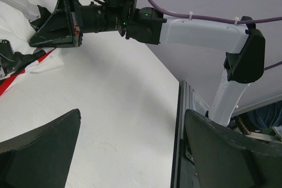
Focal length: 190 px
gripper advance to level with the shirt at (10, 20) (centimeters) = 22.3
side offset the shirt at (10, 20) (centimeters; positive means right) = -21.8
